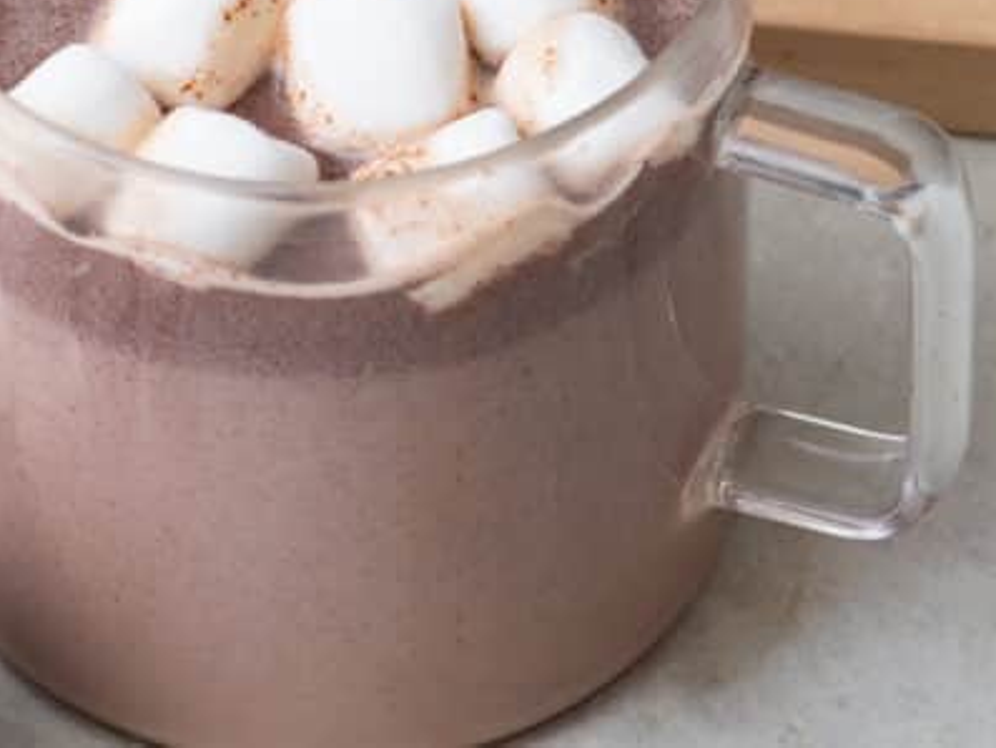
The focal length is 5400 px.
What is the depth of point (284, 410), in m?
0.495
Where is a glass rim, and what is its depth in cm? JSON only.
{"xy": [337, 187], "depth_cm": 47.8}
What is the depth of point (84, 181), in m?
0.489
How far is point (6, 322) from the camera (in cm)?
50.6
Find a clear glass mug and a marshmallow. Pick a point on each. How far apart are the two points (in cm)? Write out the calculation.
Clear glass mug: at (427, 387), depth ≈ 49.4 cm
Marshmallow: at (206, 207), depth ≈ 48.2 cm
Offset in the image plane ≈ 2.6 cm
Depth offset = 49.4 − 48.2 = 1.2 cm
Total distance = √(offset in the image plane² + depth offset²) = √(2.6² + 1.2²) = 2.9 cm
